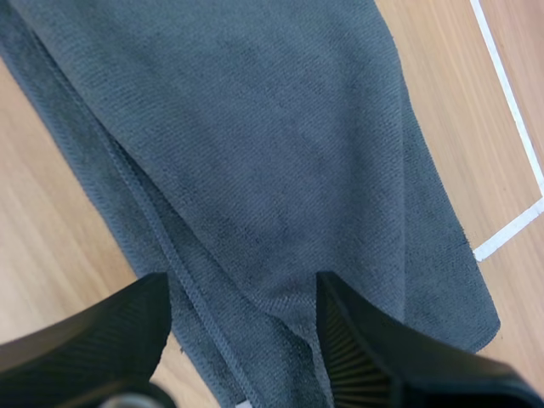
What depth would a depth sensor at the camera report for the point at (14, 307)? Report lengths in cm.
approx. 14.1 centimeters
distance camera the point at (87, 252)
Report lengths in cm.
approx. 15.4 centimeters
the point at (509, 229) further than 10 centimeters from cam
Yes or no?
yes
